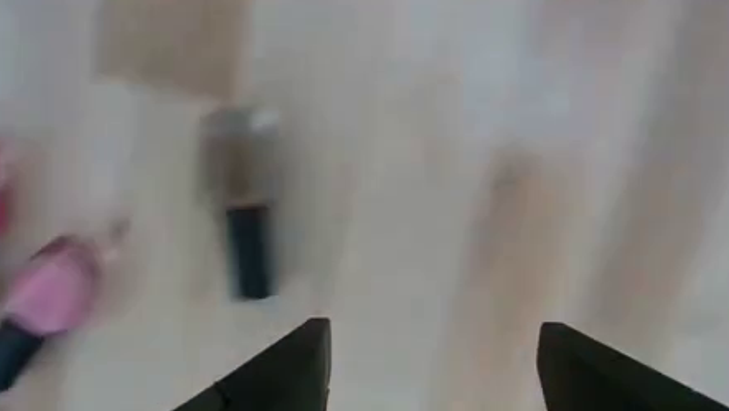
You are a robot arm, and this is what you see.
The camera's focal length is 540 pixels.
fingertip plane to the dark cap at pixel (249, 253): 7.5 cm
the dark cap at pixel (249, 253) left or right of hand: Left
